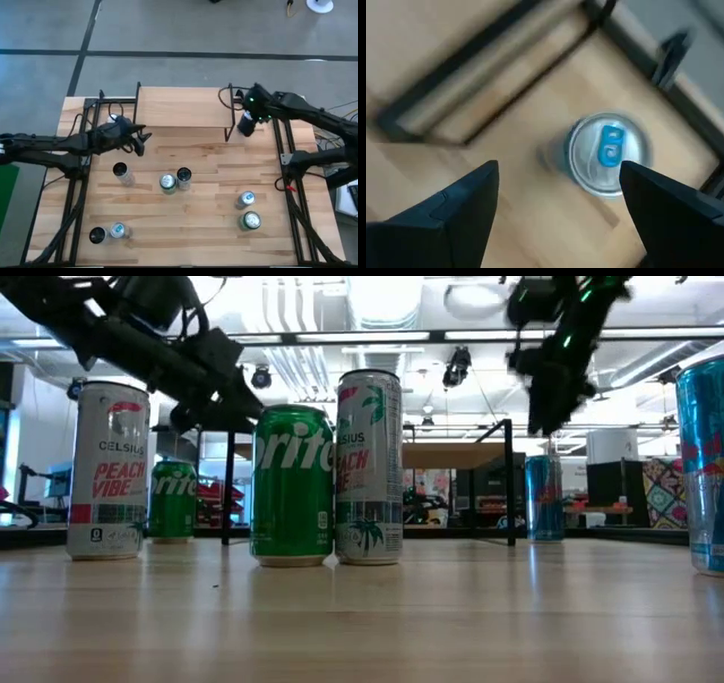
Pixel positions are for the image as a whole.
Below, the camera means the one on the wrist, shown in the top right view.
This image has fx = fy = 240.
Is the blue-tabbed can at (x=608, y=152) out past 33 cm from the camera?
Nope.

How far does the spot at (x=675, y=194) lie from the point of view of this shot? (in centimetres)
7.3 cm.

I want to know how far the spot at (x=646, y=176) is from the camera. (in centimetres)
8.8 cm.

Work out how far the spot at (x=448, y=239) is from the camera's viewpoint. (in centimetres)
6.0 cm.

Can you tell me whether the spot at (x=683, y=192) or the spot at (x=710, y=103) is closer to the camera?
The spot at (x=683, y=192).

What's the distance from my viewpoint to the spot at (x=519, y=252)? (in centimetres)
26.1 cm.

